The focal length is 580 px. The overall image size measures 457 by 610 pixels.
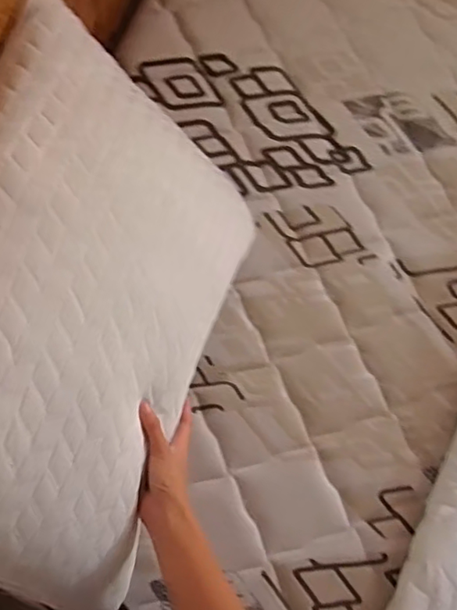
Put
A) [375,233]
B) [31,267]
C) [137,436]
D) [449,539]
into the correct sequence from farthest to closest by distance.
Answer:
[375,233]
[449,539]
[137,436]
[31,267]

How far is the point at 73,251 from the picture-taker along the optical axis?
49.1 cm

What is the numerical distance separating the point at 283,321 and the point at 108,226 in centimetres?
30.9

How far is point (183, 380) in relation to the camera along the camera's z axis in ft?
2.00

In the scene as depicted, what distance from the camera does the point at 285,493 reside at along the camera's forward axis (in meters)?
0.68

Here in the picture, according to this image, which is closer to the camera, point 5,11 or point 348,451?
point 5,11

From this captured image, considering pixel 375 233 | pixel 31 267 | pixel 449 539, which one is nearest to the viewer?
pixel 31 267

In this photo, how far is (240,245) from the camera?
709mm

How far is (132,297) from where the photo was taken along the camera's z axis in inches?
20.61

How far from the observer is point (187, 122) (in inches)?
32.92

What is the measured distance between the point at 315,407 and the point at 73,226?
0.39m

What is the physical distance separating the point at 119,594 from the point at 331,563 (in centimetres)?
25.2

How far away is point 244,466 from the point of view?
2.252 feet

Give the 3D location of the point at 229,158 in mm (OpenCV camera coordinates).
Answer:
(-3, -196, 825)

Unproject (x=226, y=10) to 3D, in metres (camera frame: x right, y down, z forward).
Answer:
(-0.010, -0.430, 0.920)

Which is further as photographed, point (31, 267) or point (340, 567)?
point (340, 567)

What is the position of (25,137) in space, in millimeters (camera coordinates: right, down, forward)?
(-176, -144, 498)

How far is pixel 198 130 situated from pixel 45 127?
0.36 metres

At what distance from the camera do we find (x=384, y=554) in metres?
0.67

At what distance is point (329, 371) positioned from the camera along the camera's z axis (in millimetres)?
739

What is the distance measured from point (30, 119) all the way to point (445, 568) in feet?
2.07

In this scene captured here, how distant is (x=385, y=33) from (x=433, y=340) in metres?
0.47

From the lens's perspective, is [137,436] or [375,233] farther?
[375,233]
